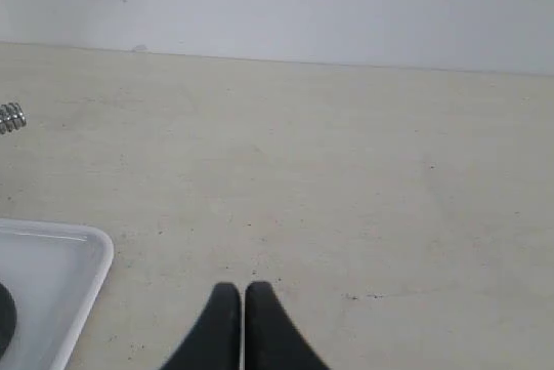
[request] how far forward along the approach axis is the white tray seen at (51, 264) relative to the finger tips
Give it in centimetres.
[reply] 22.2
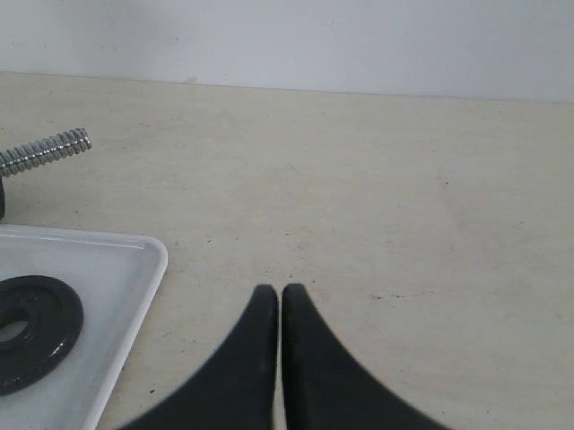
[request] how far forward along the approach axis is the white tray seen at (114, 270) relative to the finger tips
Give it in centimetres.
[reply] 22.1
